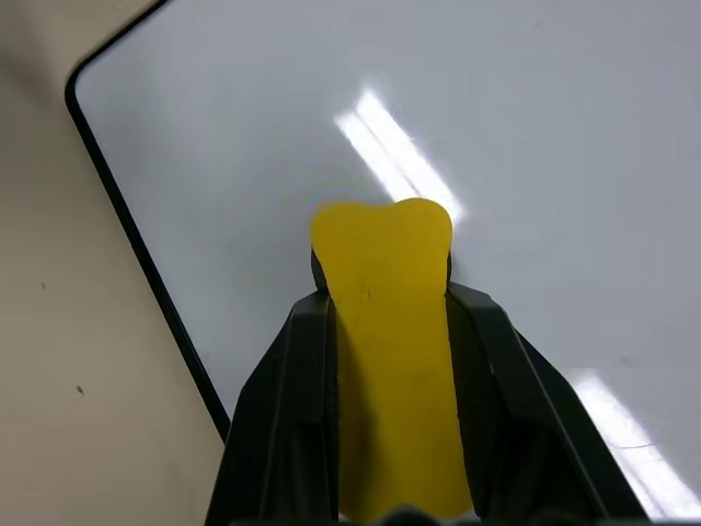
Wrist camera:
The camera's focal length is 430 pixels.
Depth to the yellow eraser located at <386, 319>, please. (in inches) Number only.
3.5

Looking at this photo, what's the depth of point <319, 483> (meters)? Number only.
0.064

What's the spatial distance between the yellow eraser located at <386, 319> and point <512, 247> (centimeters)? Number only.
5.5

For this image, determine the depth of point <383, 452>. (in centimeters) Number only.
8.0

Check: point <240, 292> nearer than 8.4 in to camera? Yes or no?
yes

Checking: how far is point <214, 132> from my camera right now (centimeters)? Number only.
15.1

